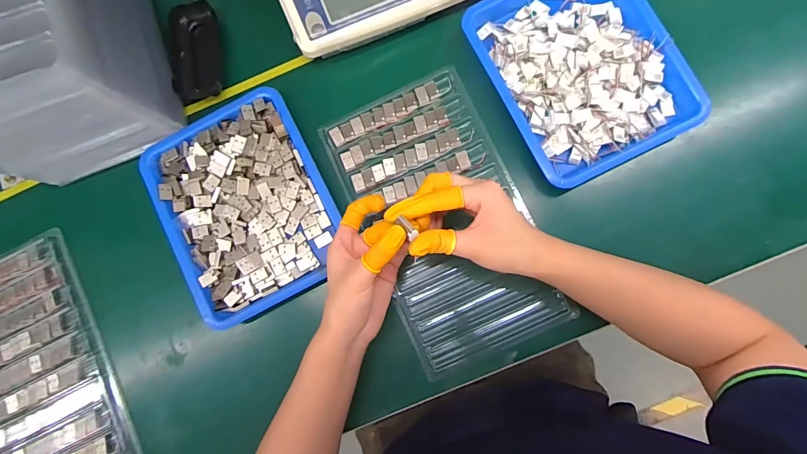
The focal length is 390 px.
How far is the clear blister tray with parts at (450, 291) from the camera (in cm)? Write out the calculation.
Edges: (383, 96), (505, 350)
True size ≈ 30.0 cm
Apparent size = √((505 - 383)² + (350 - 96)²) = 282 px
Depth = focal length · true size / apparent size = 390 · 30.0 / 282 = 41.5 cm
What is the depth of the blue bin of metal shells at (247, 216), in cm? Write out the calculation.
Edges: (201, 117), (290, 299)
True size ≈ 21.5 cm
Apparent size = √((290 - 201)² + (299 - 117)²) = 203 px
Depth = focal length · true size / apparent size = 390 · 21.5 / 203 = 41.3 cm
